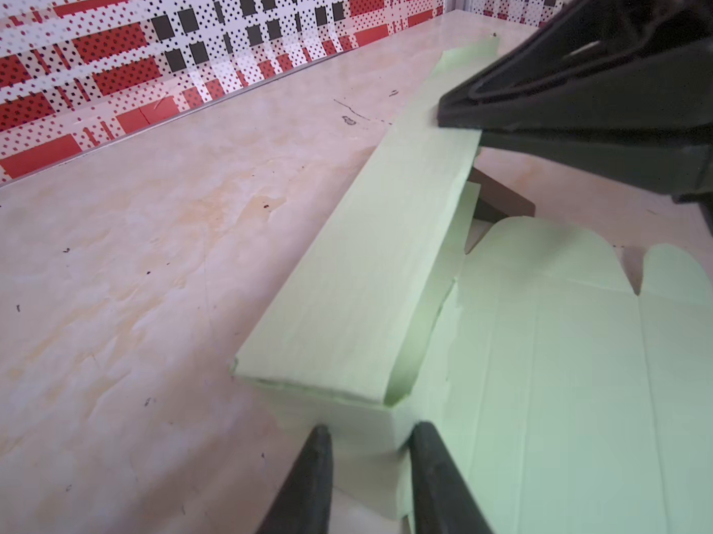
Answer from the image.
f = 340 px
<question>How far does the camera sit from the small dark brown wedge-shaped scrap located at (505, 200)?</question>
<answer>About 24.6 cm.</answer>
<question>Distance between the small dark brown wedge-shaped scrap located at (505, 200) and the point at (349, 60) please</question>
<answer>About 33.0 cm.</answer>
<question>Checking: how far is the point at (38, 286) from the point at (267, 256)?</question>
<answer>About 15.6 cm.</answer>
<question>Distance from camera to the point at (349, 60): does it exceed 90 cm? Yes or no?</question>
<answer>No.</answer>
